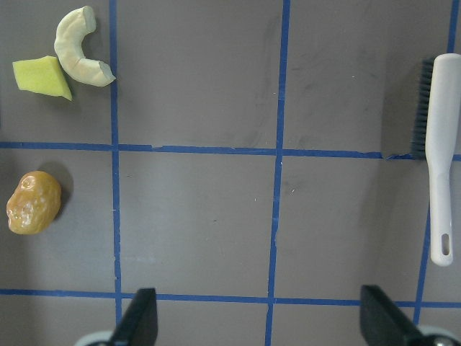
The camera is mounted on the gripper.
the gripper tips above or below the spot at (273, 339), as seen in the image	Above
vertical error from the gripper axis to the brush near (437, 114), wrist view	Up by 10.6 cm
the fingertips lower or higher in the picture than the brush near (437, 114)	Lower
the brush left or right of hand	Right
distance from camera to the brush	43.3 cm
